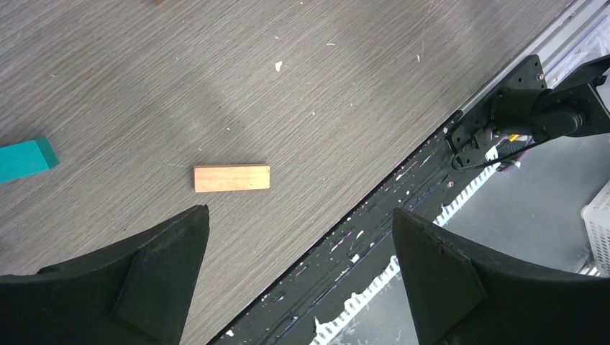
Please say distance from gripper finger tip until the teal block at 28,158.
It measures 22.6 cm.

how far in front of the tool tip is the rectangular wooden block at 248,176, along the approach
11.9 cm in the pointing direction.

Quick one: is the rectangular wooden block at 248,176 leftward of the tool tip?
yes

